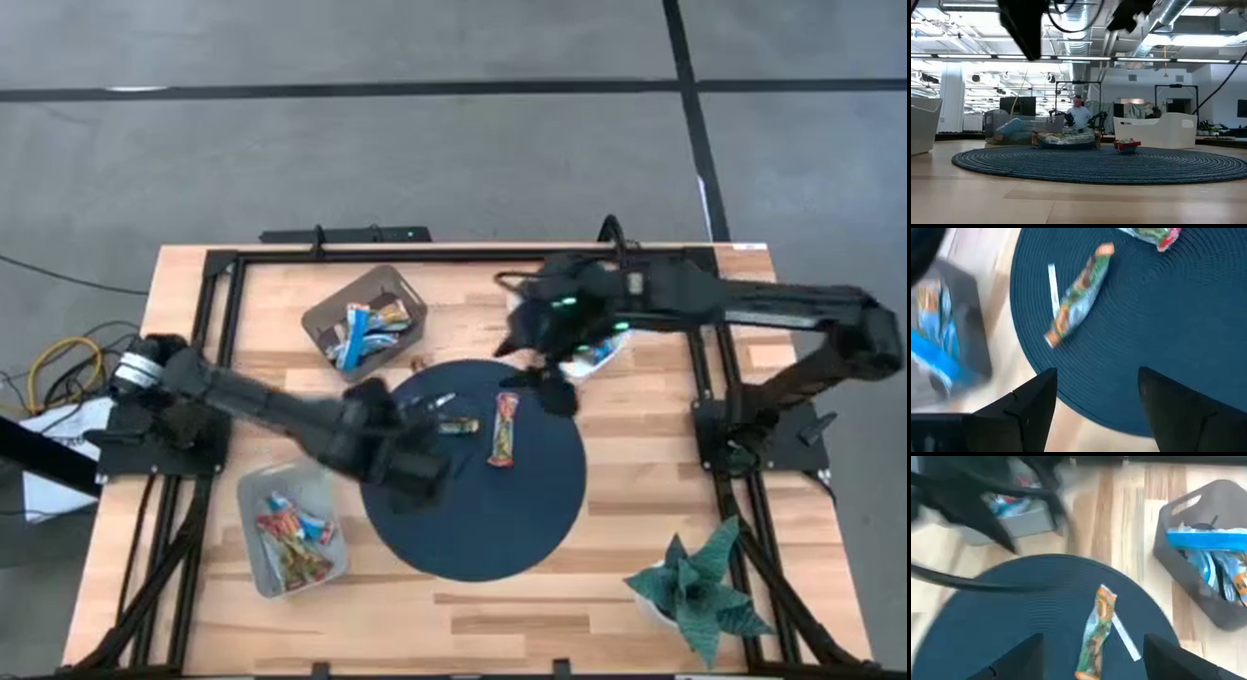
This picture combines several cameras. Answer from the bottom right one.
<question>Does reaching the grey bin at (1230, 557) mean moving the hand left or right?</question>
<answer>right</answer>
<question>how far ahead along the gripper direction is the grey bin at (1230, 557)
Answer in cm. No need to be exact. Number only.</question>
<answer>28</answer>
